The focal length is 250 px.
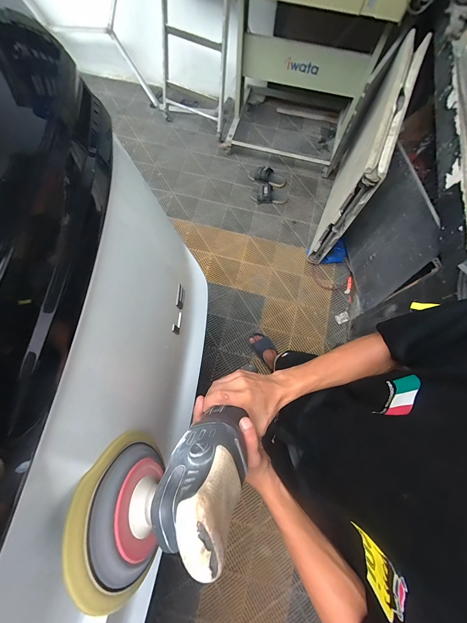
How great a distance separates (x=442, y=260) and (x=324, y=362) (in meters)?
0.723

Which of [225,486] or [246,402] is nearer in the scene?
[225,486]

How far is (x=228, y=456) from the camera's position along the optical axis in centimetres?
28.0

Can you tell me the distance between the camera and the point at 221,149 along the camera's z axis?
1781mm

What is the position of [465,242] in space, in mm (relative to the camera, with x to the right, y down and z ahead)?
(697, -206, 761)

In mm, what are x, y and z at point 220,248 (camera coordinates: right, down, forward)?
(-85, -404, 1625)

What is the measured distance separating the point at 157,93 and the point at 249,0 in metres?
0.854

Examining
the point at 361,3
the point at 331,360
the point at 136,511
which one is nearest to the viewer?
the point at 136,511

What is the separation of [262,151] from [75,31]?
4.483ft

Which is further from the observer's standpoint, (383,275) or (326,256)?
(326,256)

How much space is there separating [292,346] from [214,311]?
0.495 meters

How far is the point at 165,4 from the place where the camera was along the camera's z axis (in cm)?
129.4

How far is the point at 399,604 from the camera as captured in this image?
0.695ft

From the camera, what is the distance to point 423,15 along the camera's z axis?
0.983 metres

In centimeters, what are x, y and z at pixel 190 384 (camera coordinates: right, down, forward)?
(-9.2, 15.4, 53.5)

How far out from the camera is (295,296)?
153.0 centimetres

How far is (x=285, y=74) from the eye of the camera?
58.59 inches

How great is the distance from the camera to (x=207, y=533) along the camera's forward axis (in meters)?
0.208

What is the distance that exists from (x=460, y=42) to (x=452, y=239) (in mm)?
735

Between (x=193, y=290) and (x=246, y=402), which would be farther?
(x=193, y=290)

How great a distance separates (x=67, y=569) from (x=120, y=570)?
5.0 centimetres

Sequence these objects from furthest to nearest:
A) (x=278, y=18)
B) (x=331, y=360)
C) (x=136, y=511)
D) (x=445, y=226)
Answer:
1. (x=278, y=18)
2. (x=445, y=226)
3. (x=331, y=360)
4. (x=136, y=511)

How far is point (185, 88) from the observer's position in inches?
64.80
